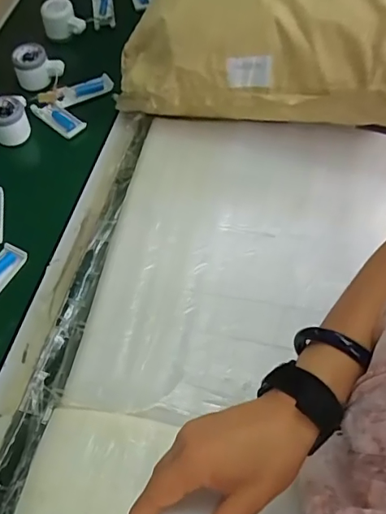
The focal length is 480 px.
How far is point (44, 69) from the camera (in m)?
0.771
